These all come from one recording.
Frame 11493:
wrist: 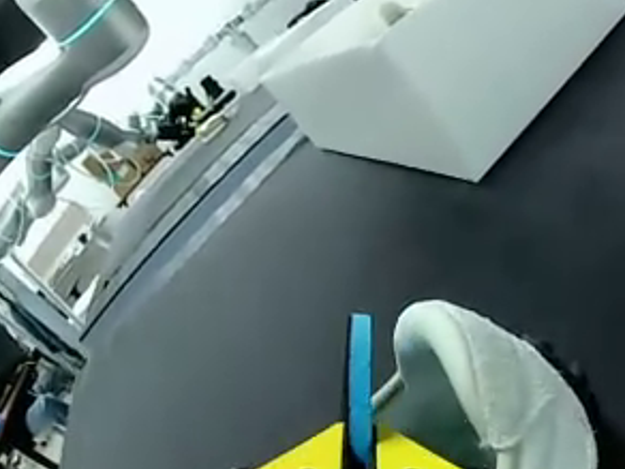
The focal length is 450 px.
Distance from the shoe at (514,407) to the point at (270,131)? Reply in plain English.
About 108.8 cm, straight-line.
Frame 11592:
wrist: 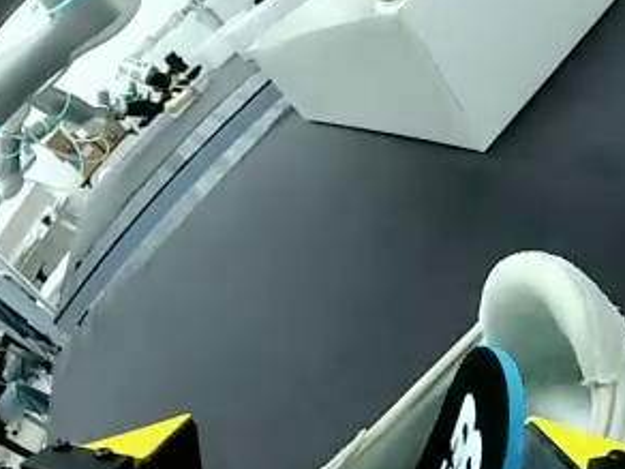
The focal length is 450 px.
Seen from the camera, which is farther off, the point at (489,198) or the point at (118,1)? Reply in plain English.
The point at (118,1), by depth.
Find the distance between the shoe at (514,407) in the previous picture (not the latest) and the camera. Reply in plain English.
The depth is 9.4 cm.
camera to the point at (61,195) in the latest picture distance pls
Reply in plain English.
Roughly 394.0 cm.
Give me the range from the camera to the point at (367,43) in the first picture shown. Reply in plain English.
Its depth is about 29.9 cm.
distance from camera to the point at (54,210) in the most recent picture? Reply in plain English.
Roughly 387.4 cm from the viewpoint.
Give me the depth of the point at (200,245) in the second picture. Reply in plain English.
Its depth is about 62.6 cm.
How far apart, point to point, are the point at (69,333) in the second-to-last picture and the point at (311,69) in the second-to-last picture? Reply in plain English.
It comes to 199.8 cm.
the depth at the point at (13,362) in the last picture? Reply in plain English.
That's 230.6 cm.
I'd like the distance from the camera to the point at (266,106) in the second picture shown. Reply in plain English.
That's 108.7 cm.
